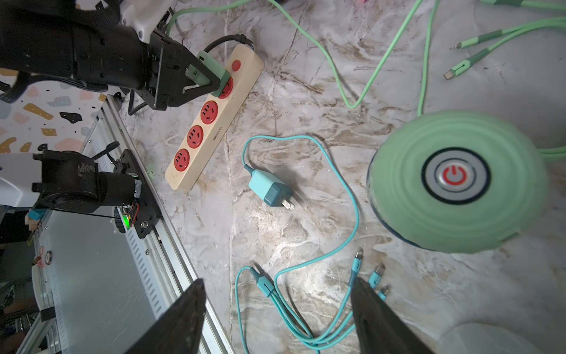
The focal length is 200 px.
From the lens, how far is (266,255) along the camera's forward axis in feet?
0.904

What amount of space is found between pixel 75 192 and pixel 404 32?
0.517m

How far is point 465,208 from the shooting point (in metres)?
0.103

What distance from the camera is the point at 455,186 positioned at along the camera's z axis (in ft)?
0.346

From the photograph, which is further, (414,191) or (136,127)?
(136,127)

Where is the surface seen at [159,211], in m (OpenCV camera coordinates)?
(-0.236, 0.066, 0.392)

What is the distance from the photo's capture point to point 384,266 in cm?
21.1

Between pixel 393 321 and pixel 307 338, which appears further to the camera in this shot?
pixel 307 338

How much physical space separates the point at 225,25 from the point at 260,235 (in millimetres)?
356

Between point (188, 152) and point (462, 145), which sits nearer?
point (462, 145)

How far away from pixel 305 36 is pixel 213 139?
0.202 m

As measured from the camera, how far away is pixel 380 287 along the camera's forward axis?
0.211 metres

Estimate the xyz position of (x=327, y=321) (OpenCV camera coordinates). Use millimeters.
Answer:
(56, 159, 231)

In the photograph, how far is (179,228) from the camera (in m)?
0.361

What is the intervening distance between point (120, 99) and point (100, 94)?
65 millimetres

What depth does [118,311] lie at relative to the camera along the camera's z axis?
0.414 metres

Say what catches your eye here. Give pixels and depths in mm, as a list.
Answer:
- ribbed grinder (404, 196): 115 mm

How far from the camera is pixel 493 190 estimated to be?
98 millimetres
